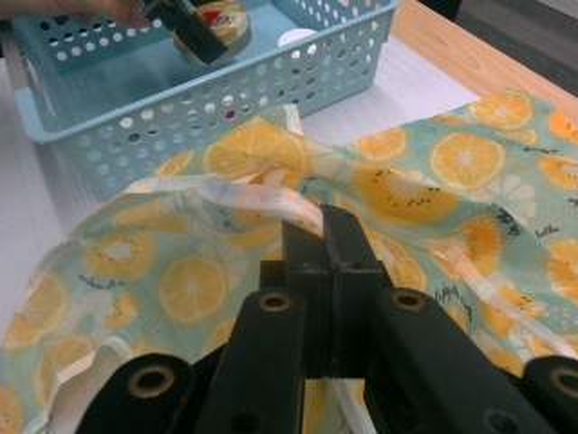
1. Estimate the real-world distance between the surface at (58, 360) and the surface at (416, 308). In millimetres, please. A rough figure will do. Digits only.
224
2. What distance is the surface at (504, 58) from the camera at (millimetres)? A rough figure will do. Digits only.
424
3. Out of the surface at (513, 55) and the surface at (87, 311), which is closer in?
surface at (87, 311)
